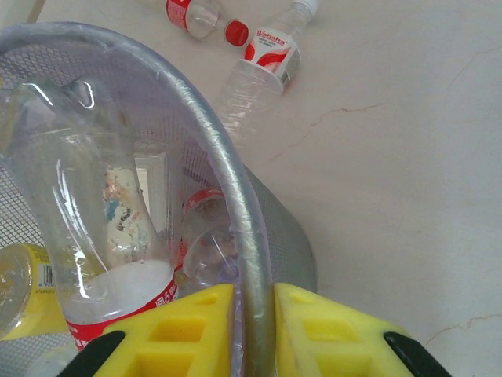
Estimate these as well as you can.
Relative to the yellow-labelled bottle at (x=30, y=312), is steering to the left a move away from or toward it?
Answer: toward
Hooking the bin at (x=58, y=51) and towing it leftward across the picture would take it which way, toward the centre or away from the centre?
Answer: away from the centre
